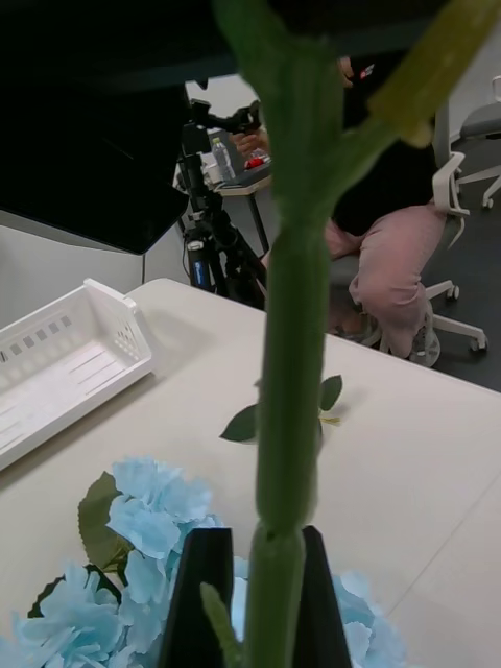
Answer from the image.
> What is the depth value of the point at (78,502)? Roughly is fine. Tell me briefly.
The camera is 47 cm from the point at (78,502).
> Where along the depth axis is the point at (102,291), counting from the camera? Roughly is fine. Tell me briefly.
It's about 71 cm away.
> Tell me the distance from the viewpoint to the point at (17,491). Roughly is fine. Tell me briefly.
Roughly 53 cm from the viewpoint.
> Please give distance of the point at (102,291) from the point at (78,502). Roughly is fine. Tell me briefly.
About 36 cm, straight-line.
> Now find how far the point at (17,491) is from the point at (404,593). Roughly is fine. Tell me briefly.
Close to 47 cm.
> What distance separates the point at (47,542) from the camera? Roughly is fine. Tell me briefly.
44 cm from the camera.
